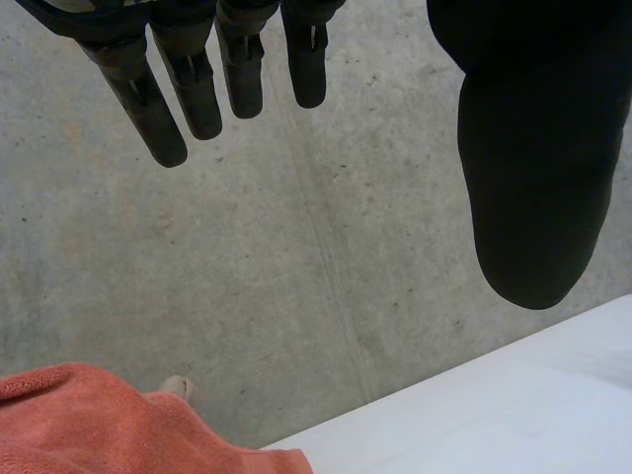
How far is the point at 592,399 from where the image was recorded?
50.9cm

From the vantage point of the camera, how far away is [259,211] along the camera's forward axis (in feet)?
2.205

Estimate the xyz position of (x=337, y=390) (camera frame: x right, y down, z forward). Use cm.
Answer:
(3.6, 26.8, 68.9)

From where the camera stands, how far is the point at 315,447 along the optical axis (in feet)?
1.964

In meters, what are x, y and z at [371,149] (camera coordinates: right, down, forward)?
(0.102, -0.170, 0.725)

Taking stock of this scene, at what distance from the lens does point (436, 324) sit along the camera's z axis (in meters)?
0.739

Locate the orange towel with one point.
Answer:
(109, 425)

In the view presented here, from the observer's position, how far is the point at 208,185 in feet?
2.149

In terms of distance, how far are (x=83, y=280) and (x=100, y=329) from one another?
0.081 meters

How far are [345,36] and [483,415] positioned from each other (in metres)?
0.683

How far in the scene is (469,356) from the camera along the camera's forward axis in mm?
750

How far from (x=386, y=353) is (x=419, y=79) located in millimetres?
529

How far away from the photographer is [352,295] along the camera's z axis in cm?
70.3

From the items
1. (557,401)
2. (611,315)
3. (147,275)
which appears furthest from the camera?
(611,315)

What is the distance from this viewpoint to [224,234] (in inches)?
25.87

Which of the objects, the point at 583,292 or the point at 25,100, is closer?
the point at 25,100

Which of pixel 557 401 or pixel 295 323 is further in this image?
pixel 295 323

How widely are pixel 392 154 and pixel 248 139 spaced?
27.0cm
